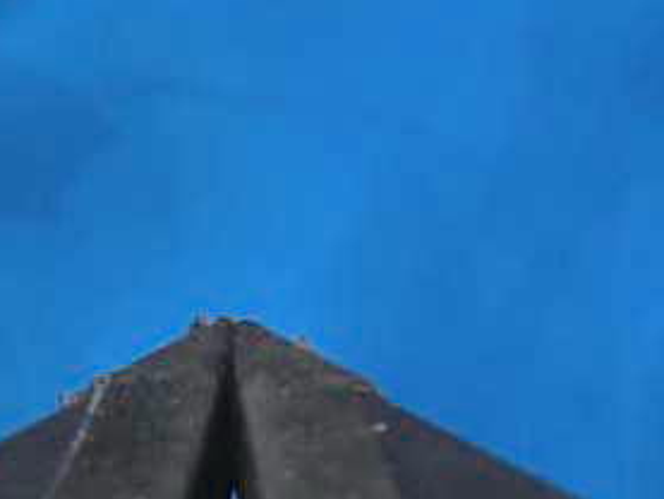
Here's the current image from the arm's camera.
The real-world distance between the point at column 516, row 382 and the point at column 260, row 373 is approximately 28 centimetres.
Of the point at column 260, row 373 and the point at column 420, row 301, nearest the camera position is the point at column 260, row 373.
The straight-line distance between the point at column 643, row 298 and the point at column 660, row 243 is 2 centimetres.
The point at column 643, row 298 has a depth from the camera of 43 centimetres.
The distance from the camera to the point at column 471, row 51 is 51 centimetres.
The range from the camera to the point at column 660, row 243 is 45 centimetres.
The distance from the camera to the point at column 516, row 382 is 42 centimetres.
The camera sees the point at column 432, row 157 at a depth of 48 centimetres.
